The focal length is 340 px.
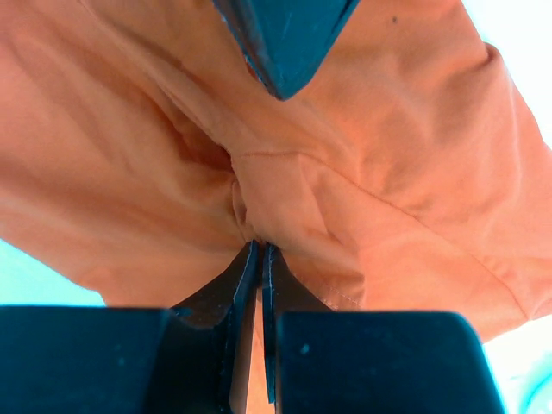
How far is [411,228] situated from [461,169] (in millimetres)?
35

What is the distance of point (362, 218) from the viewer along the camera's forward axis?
0.158m

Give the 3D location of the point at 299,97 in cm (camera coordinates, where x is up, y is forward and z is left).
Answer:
(4.4, 12.9, -0.9)

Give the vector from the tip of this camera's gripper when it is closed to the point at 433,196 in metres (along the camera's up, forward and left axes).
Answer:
(0.024, 0.009, -0.080)

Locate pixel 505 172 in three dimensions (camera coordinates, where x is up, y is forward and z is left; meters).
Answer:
(0.020, 0.166, -0.114)

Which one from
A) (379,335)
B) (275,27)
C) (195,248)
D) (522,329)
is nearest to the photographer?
(379,335)

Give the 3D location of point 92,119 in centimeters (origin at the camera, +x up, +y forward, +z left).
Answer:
(3.6, 12.8, 7.0)

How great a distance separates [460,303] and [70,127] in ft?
0.730

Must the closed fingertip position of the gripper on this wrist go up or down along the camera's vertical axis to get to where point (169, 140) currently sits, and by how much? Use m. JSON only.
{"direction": "up", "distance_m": 0.045}

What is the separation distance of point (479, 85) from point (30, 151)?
183 millimetres

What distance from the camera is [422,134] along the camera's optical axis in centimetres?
14.2

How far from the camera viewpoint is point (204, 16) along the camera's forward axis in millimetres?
113

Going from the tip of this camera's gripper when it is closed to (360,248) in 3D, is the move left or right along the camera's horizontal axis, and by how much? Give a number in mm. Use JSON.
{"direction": "right", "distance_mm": 48}

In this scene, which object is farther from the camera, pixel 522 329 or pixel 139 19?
pixel 522 329

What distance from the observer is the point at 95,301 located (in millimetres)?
165

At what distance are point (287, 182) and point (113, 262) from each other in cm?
8.9

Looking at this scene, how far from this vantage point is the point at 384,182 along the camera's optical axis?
5.99 inches

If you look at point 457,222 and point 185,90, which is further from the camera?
point 457,222

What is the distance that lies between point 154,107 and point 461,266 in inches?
7.00

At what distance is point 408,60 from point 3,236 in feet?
0.599

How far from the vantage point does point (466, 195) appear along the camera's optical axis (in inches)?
6.39

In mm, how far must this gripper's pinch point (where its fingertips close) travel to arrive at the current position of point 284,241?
11

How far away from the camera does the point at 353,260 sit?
0.546 ft

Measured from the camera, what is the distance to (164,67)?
120mm

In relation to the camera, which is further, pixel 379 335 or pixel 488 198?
pixel 488 198

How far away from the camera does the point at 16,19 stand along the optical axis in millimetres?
109

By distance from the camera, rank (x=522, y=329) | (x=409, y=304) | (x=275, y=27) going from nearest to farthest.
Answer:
(x=275, y=27), (x=409, y=304), (x=522, y=329)
